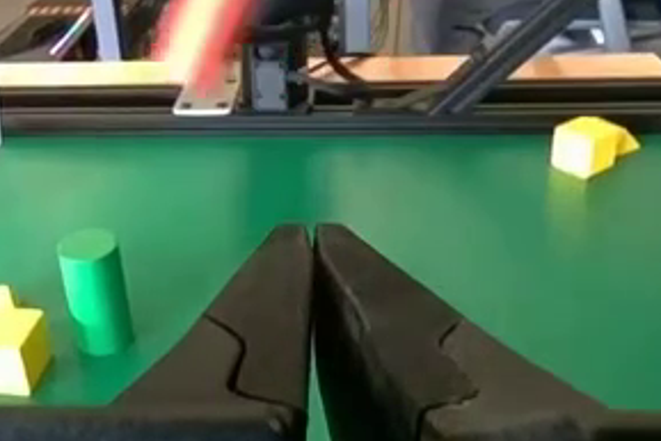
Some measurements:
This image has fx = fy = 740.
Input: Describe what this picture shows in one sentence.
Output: A black two-fingered gripper points out over a green surface with a green cylinder and some yellow blocks on it, with metal framing and cables behind.
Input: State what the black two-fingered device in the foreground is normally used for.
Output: Gripping and picking up objects.
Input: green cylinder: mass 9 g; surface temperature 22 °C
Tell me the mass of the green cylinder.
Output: The green cylinder has a mass of 9 g.
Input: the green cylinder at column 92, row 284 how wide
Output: about 0.030 m
